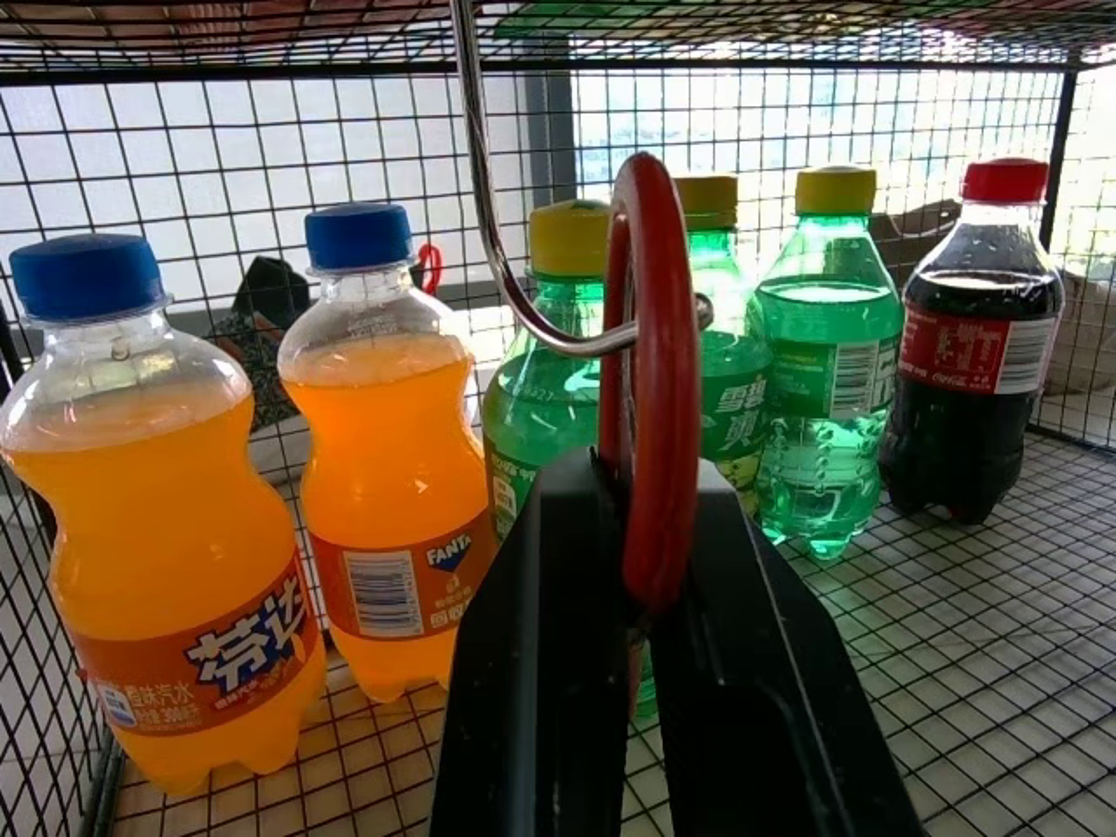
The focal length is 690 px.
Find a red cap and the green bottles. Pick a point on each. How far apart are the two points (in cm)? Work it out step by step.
Red cap: pixel (1005, 182), depth: about 28.1 cm
Green bottles: pixel (785, 367), depth: about 26.8 cm
Gap across the image: about 12.5 cm
Depth gap = 28.1 - 26.8 = 1.3 cm
Distance = sqrt(gap across the image^2 + depth gap^2) = sqrt(12.5^2 + 1.3^2) = 12.6 cm
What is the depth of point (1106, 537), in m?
0.309
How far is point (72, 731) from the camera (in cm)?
22.6
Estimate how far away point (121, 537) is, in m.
0.174
